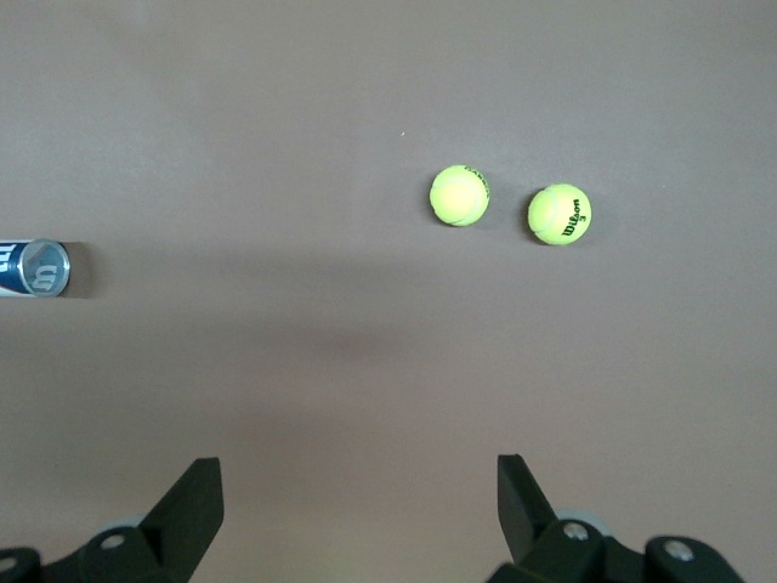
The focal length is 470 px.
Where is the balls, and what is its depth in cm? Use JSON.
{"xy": [460, 196], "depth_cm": 51.3}
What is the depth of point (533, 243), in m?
0.572
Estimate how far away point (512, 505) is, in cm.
13.0
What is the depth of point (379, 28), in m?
0.548
